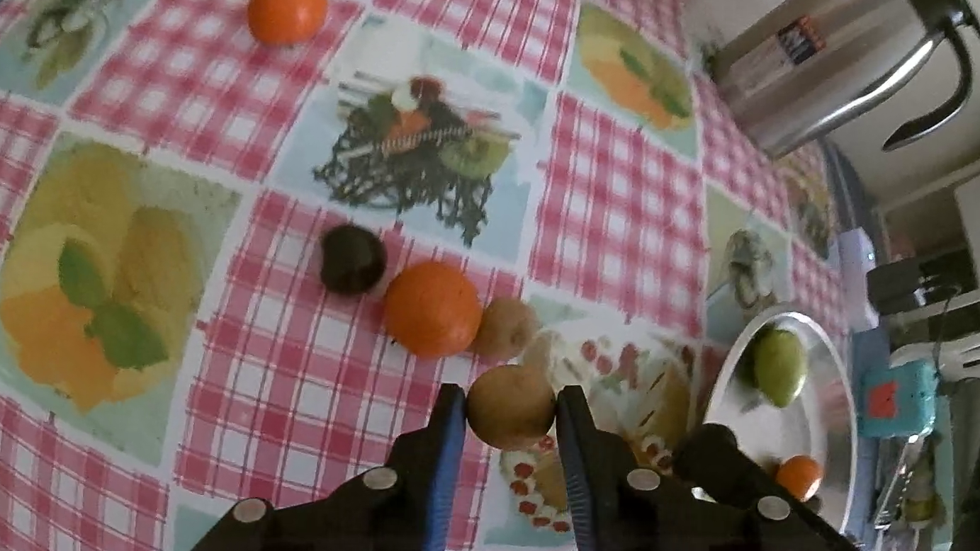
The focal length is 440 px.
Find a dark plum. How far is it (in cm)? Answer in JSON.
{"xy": [352, 260], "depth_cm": 14.6}
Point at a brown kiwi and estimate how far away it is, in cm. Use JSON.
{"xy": [511, 407], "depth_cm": 11.0}
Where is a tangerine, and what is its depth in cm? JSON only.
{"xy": [432, 307], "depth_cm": 14.3}
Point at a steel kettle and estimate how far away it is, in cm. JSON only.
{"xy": [845, 52], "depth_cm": 22.8}
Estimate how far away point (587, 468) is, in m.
0.081
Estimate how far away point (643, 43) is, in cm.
29.0
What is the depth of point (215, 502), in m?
0.115
